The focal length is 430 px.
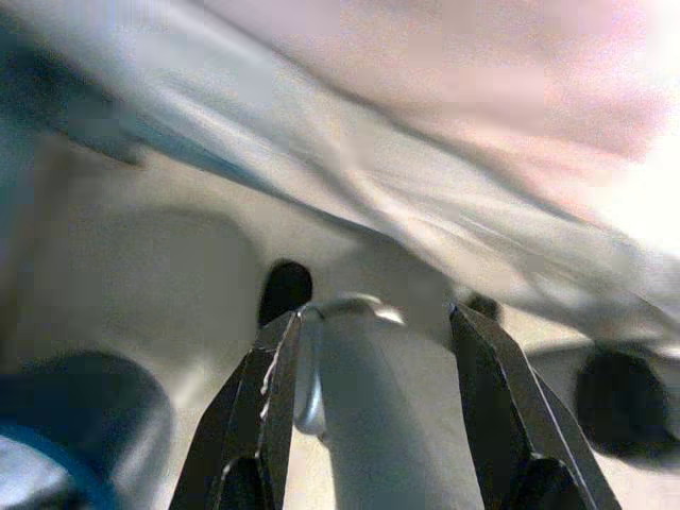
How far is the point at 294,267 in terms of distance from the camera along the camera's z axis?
2.124ft

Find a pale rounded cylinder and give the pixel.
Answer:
(366, 424)

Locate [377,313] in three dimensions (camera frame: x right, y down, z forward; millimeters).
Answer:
(25, 42, 310)

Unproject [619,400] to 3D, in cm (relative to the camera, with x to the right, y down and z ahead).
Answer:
(21.5, 11.2, 33.4)

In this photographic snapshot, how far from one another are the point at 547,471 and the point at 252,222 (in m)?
0.607

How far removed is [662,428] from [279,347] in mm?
346

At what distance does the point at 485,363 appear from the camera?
0.293 ft

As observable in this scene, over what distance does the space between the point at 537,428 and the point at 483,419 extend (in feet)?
0.056

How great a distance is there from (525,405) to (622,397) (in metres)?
0.328

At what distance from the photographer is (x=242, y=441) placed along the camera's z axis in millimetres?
70

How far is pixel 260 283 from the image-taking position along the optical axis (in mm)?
643

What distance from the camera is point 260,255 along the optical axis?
0.644m

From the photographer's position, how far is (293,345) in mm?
102

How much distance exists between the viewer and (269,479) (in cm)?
7.3

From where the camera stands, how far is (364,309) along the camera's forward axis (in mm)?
342
